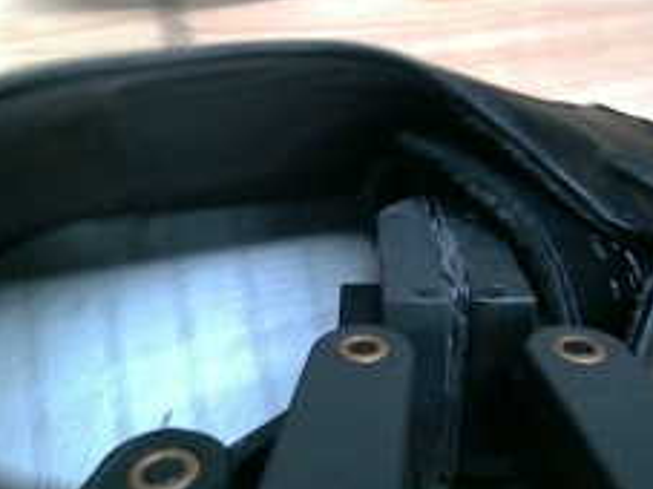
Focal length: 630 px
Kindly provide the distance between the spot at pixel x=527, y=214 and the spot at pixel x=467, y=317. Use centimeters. 2.7 cm
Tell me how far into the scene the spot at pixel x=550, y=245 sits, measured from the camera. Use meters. 0.100 m
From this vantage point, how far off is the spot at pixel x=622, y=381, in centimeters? 6.8 cm
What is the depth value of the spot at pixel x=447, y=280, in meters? 0.091 m
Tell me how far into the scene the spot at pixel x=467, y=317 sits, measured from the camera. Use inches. 3.4 in
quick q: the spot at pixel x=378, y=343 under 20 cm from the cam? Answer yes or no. Yes
